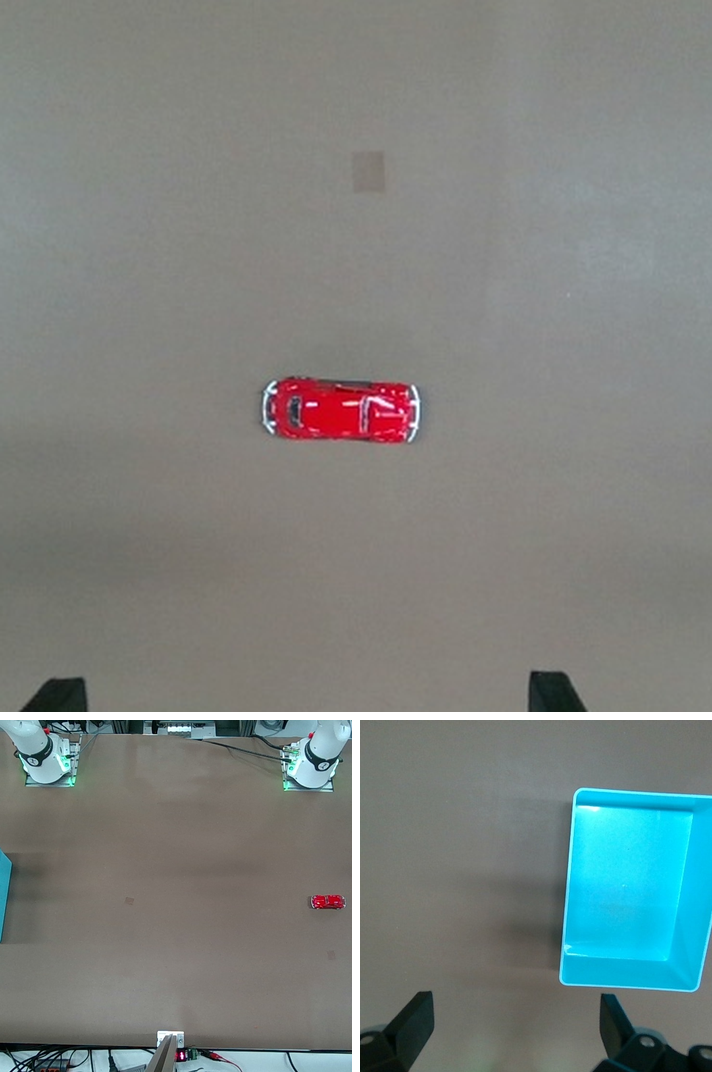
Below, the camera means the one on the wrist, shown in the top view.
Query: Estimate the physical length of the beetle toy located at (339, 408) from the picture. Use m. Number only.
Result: 0.121
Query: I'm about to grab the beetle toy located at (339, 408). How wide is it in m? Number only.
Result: 0.043
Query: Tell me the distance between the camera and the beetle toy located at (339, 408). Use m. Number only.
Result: 0.549
